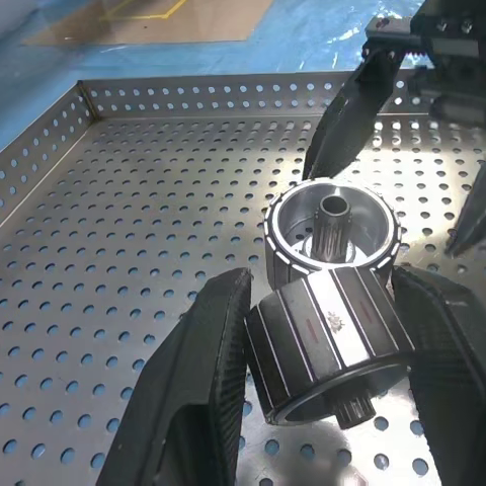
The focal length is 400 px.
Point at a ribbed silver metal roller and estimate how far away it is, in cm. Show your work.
Position in the image: (323, 217)
Endpoints: (266, 237), (397, 222)
Size in the image = √((397 − 266)² + (237 − 222)²) = 132 px
Real size ≈ 3.6 cm
Depth = focal length × real size ÷ size in the image = 400 × 3.6 ÷ 132 = 10.9 cm
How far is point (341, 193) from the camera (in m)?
0.12
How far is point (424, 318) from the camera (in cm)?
8.2
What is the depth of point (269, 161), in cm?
31.2
